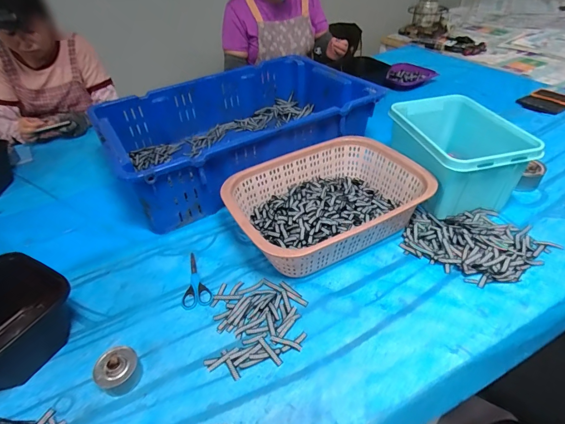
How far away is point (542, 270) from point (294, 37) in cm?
140.0

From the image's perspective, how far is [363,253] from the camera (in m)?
0.671

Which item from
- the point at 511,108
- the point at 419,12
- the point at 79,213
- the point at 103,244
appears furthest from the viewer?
the point at 419,12

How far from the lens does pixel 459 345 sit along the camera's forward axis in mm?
520

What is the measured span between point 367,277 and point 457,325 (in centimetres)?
15.5

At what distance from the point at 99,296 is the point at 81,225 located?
0.285m

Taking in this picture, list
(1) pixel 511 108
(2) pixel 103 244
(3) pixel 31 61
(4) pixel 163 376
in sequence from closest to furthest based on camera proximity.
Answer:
(4) pixel 163 376 → (2) pixel 103 244 → (1) pixel 511 108 → (3) pixel 31 61

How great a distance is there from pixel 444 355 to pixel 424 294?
0.107m

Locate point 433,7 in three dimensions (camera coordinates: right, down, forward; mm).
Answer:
(771, -1046, 1789)

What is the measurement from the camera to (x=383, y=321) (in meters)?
0.558

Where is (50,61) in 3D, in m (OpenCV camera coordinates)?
(-1.088, -0.706, 1.597)

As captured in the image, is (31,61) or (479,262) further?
(31,61)

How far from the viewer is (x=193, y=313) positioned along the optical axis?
0.602 m

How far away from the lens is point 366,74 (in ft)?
4.265

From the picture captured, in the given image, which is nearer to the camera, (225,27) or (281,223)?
(281,223)

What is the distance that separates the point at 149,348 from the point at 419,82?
1.242m

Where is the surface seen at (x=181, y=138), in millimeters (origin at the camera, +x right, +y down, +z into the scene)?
(-324, -236, 1102)

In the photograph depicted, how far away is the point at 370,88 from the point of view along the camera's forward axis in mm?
894

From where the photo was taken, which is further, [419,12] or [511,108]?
[419,12]

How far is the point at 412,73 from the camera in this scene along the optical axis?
4.306ft

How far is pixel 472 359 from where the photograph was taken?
0.509m

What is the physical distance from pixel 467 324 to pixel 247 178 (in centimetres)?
47.8

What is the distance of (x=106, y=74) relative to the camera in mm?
1678
